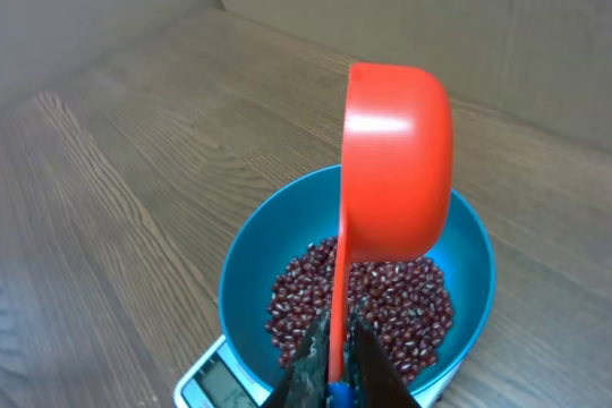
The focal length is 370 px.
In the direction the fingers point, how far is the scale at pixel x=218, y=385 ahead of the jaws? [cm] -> 11.9 cm
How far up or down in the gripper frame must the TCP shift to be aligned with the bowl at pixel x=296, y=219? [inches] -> 2.3 in down
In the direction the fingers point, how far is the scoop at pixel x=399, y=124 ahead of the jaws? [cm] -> 1.5 cm
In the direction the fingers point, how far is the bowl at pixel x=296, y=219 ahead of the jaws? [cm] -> 18.3 cm
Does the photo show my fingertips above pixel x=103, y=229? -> no
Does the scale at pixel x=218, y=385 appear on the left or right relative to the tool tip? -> left
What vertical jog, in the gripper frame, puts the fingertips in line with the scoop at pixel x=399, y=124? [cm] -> 5.2 cm up
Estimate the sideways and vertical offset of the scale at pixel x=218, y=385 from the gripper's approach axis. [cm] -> 9.9 cm to the left, 16.8 cm down
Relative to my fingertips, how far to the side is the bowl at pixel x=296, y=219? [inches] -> 1.7 in to the left
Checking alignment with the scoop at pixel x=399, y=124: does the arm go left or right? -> right
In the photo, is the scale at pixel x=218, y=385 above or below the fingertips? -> below
